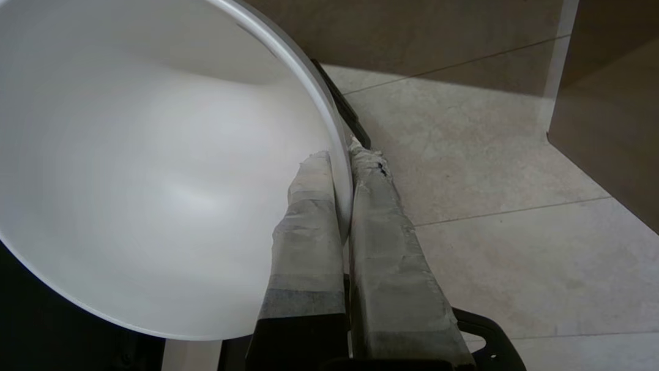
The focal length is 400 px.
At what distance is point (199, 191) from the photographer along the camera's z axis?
168mm

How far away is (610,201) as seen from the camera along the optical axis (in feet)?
2.743

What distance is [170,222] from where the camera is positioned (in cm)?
16.4

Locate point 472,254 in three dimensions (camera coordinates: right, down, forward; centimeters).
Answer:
(32.9, 15.9, 93.2)

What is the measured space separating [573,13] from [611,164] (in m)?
0.364

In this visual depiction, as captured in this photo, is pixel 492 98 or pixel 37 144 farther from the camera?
pixel 492 98

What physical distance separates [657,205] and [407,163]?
498 mm

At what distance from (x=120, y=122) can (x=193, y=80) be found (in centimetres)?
3.3

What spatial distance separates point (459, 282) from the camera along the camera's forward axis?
0.960 m

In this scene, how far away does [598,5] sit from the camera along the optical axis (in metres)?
0.617

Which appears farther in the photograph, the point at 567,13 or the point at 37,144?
the point at 567,13

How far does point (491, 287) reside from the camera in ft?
3.114

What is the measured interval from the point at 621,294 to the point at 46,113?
109.5 cm

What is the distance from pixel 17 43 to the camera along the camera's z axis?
10.8 centimetres

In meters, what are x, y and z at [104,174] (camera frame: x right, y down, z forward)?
(-0.089, -0.004, 0.152)

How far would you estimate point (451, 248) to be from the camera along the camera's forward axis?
937 mm

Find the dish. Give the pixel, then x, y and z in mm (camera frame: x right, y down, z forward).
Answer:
(118, 161), at (-85, -9, 154)

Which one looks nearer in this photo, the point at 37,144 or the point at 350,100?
the point at 37,144
